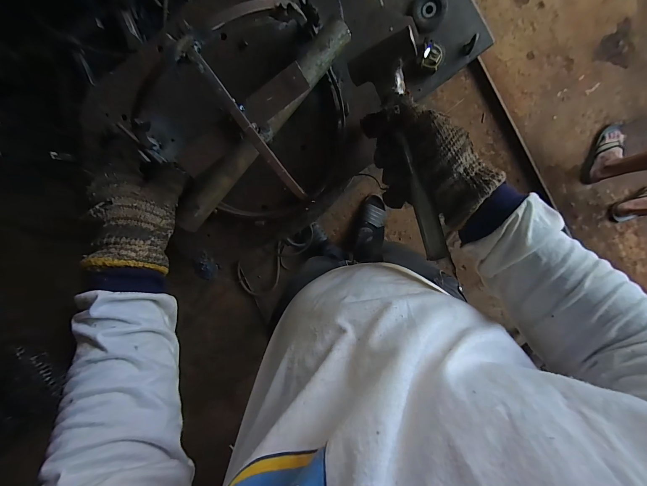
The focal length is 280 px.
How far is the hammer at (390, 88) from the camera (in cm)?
30.8
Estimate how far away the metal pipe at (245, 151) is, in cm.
32.0
